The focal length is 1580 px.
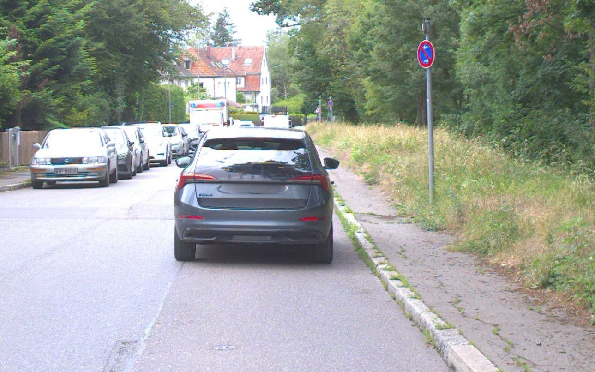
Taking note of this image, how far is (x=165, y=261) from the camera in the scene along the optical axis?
685 inches

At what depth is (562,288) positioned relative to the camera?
45.1 feet

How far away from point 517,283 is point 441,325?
345cm

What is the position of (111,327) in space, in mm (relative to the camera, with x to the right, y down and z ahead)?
(-1386, 1045, 11781)

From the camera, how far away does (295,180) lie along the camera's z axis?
16.0m

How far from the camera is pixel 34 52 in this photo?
50475mm

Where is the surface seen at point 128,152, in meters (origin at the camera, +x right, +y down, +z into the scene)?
(-4.16, -0.83, 38.74)

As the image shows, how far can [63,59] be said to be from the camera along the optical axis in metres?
51.3

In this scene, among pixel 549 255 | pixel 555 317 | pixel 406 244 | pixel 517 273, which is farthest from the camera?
pixel 406 244

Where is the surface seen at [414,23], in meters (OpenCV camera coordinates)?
(4.63, -6.37, 62.45)

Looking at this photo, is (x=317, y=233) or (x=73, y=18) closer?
(x=317, y=233)

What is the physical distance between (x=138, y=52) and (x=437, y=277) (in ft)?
191

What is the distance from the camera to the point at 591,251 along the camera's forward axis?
42.9 ft

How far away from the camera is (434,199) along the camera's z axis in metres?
25.7

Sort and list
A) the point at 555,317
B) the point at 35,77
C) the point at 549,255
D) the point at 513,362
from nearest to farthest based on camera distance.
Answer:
the point at 513,362
the point at 555,317
the point at 549,255
the point at 35,77

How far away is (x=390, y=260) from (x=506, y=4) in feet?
92.5

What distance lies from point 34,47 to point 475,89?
19428 mm

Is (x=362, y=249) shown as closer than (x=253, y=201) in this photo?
No

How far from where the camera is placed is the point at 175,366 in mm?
10045

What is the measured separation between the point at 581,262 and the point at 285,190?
391cm

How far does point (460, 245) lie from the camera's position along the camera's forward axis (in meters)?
19.2

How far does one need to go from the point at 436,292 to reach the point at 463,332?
2906 millimetres

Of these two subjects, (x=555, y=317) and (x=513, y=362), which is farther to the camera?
(x=555, y=317)
